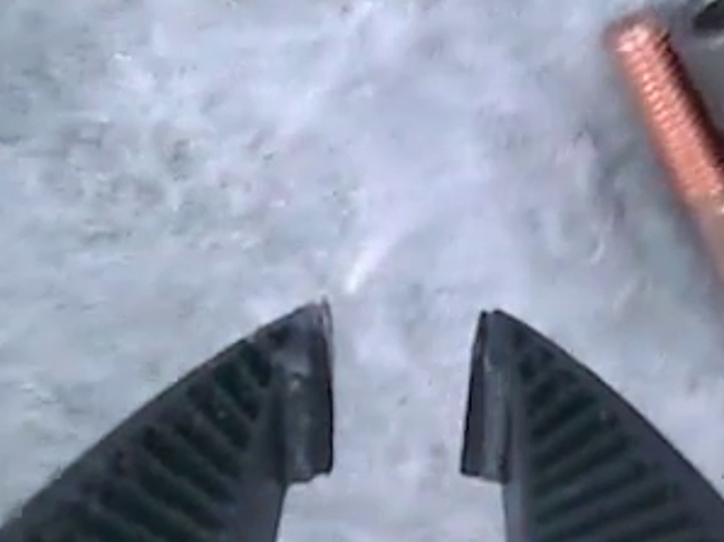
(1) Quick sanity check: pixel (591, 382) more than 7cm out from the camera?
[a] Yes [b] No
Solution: [a] Yes
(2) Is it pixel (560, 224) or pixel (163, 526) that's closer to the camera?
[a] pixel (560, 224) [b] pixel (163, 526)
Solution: [b] pixel (163, 526)
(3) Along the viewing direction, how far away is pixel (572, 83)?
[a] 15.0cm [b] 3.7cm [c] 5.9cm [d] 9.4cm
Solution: [a] 15.0cm
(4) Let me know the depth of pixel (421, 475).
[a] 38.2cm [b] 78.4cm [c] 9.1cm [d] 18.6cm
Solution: [d] 18.6cm
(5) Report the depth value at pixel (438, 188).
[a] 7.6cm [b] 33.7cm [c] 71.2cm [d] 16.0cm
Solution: [d] 16.0cm
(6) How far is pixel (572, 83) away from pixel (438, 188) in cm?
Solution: 2.5cm
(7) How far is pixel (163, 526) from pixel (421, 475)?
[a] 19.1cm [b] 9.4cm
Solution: [b] 9.4cm
